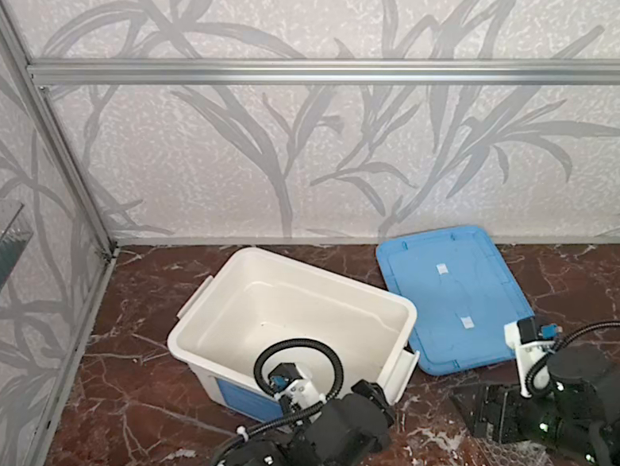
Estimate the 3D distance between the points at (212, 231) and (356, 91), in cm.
44.8
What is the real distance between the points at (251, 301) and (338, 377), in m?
0.435
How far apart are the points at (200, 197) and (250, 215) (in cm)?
10.8
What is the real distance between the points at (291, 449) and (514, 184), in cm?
79.0
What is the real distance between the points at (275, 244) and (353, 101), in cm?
35.6
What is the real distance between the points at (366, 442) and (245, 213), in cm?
74.6
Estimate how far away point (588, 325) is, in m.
0.673
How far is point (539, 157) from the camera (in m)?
1.133
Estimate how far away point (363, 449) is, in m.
0.601
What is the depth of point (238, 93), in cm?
101.9
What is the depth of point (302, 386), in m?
0.729
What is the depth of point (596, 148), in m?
1.117
